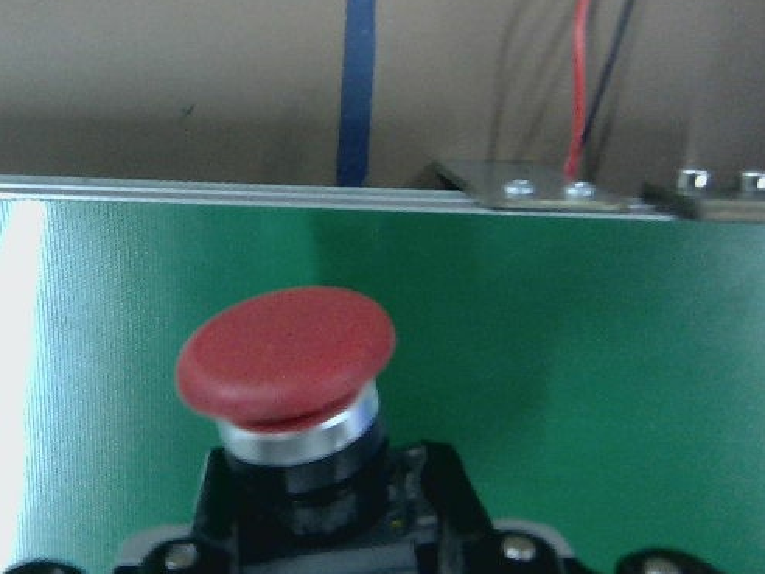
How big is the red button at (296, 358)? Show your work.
Actual size ≈ 4.2 cm
Edge pixels: (177, 383), (393, 339)
Apparent size = √((393 − 177)² + (383 − 339)²) = 220 px
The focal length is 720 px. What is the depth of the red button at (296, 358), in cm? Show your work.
Depth = focal length × actual size / apparent size = 720 × 4.2 / 220 = 13.7 cm
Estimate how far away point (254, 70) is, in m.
0.236
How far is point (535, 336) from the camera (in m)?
0.179
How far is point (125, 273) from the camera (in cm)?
18.1
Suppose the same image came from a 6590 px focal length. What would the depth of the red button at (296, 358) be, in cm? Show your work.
Depth = focal length × actual size / apparent size = 6590 × 4.2 / 220 = 125.8 cm
